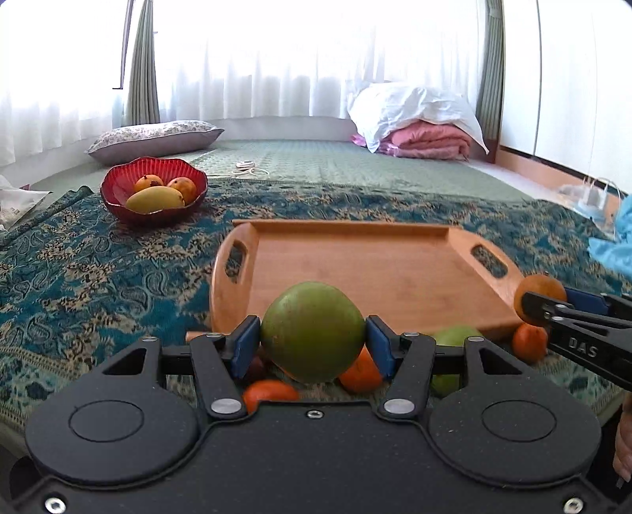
Q: Assess if the spot at pixel x=274, y=378 is at a larger distance from the camera than the red bowl at x=154, y=194. Return a boolean.
A: False
Q: Figure out whether the wooden tray at x=355, y=272 or the grey pillow at x=154, y=136 is nearer the camera.
A: Comparing the grey pillow at x=154, y=136 and the wooden tray at x=355, y=272, the smaller distance from the camera belongs to the wooden tray.
Q: From this vantage point, how far off is the green apple at x=311, y=330?
A: In this image, the depth of the green apple at x=311, y=330 is roughly 132 millimetres.
Q: How far is the spot at pixel x=119, y=459 from where the picture was taken?
A: Looking through the camera, the spot at pixel x=119, y=459 is about 36 millimetres away.
